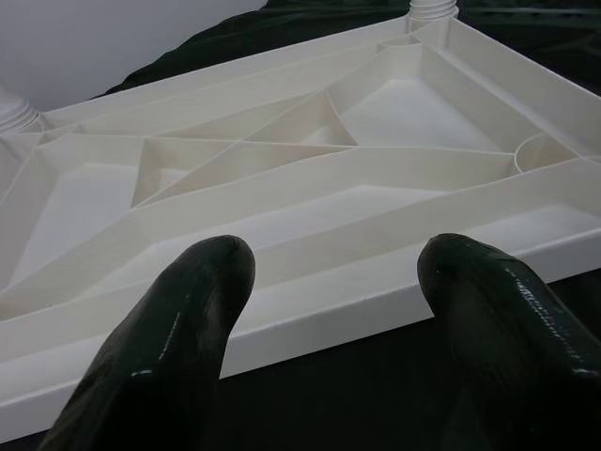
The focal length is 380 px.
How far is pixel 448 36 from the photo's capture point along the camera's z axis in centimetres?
31.5

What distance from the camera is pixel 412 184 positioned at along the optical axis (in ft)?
0.73

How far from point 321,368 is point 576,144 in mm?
176

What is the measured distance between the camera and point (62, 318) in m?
0.17

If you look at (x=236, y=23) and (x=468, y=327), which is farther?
(x=236, y=23)

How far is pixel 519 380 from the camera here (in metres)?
0.06

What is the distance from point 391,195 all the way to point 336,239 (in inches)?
2.48

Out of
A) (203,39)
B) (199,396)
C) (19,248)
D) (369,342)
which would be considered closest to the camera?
(199,396)

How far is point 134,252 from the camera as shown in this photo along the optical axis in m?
0.22

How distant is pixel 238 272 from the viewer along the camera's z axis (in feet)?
0.30

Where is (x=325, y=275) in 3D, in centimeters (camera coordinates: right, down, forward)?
(1.1, 2.4, 18.5)

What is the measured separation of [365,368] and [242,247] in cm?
10.5

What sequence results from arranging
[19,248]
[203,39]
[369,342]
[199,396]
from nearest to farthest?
[199,396], [369,342], [19,248], [203,39]

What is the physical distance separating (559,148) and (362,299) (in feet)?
0.44

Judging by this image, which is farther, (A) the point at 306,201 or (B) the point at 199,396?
(A) the point at 306,201

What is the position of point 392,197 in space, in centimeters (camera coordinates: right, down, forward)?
(5.2, -1.6, 22.2)

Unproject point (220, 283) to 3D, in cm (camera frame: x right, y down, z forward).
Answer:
(-1.7, 1.2, 7.8)

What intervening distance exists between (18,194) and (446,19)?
359mm

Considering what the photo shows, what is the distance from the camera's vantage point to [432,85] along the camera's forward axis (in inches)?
11.87

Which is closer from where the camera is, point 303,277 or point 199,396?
point 199,396

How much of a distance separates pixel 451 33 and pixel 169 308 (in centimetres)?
33.4

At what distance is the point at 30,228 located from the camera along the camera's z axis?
26.3cm

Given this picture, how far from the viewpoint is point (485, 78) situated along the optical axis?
0.879 feet
